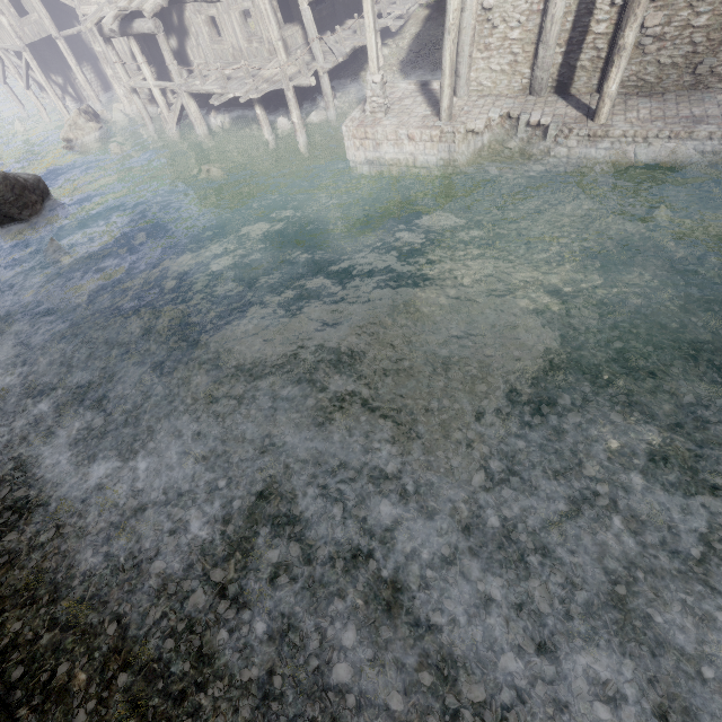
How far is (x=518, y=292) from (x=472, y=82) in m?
9.30

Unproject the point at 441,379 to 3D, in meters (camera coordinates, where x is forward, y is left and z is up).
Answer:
(7.84, -1.75, -0.40)

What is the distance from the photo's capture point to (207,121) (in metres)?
20.1

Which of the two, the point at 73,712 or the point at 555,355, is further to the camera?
the point at 555,355

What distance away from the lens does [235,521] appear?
21.0 feet

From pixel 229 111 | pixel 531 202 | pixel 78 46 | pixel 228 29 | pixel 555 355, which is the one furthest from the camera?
pixel 78 46

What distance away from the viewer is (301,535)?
240 inches

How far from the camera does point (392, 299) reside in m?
9.73

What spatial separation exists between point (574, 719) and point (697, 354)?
22.2ft

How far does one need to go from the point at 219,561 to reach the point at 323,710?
2574 millimetres

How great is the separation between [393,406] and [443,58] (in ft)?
36.0

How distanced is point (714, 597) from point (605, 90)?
1235 cm

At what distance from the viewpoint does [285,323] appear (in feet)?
32.3

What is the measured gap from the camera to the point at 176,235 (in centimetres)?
1413

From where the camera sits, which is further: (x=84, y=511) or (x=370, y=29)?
(x=370, y=29)

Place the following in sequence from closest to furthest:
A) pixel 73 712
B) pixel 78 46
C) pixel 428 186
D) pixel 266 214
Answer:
pixel 73 712 < pixel 428 186 < pixel 266 214 < pixel 78 46

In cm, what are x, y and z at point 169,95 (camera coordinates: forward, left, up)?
(2159, 1144, 1589)

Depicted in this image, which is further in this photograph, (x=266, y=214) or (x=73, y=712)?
(x=266, y=214)

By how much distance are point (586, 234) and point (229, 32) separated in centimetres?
1824

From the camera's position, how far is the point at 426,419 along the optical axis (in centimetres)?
729

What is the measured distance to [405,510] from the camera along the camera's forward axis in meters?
6.18

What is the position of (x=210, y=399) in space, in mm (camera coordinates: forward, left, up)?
(8492, 3543, -916)

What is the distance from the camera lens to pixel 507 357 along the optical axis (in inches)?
313
